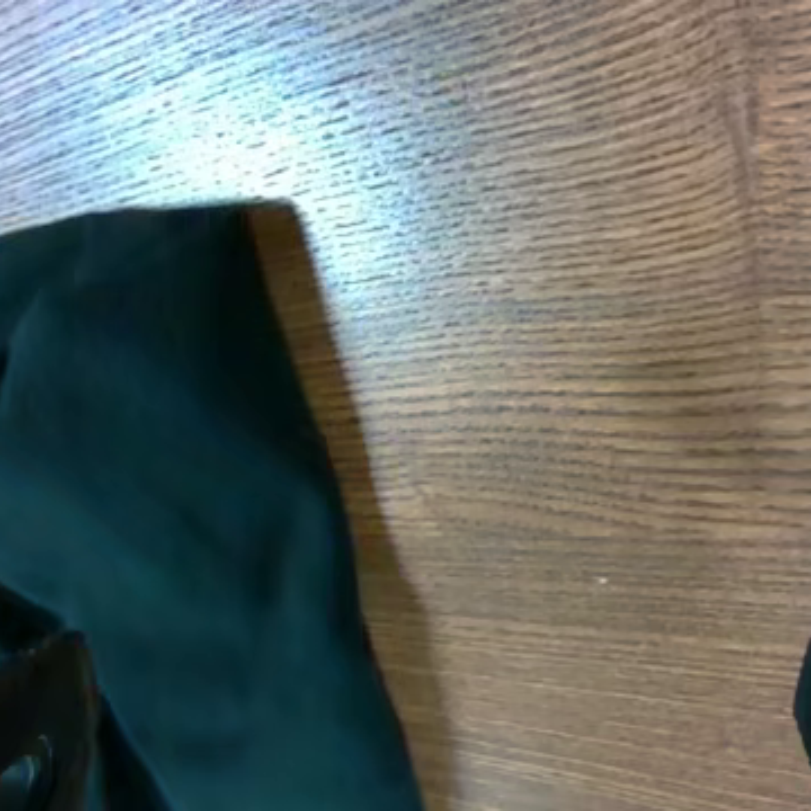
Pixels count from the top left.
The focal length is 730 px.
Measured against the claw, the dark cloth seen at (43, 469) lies left.
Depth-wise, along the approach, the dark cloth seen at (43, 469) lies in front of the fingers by 7 centimetres.
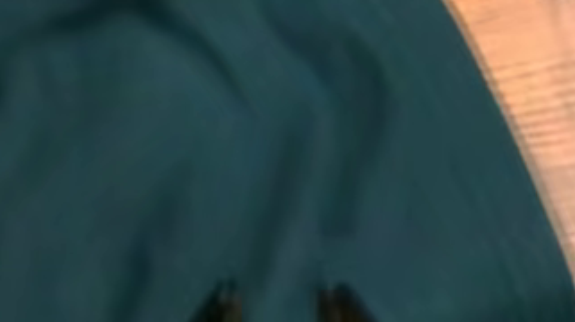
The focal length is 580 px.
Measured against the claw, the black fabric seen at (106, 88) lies left.
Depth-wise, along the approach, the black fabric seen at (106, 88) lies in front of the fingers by 13 centimetres.
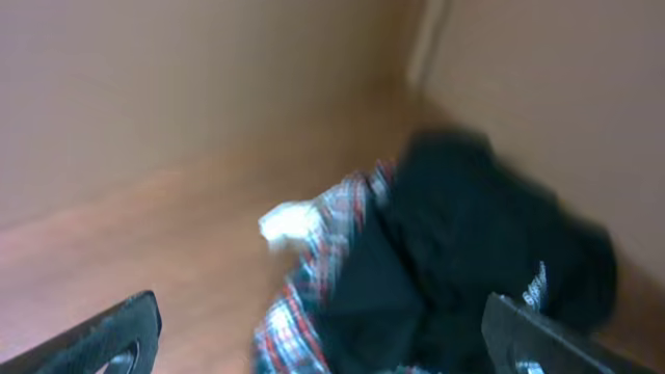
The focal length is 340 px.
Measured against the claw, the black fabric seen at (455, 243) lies right.
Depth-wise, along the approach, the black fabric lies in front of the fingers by 20 centimetres.
